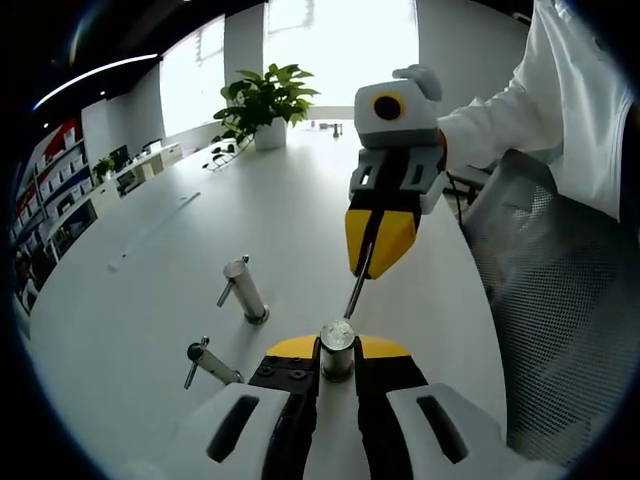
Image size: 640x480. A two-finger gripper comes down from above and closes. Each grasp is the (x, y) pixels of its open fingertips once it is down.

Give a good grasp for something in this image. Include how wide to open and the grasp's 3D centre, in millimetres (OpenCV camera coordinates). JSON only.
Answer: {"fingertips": [[214, 294], [280, 292]], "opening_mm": 64, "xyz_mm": [-77, 43, 169]}

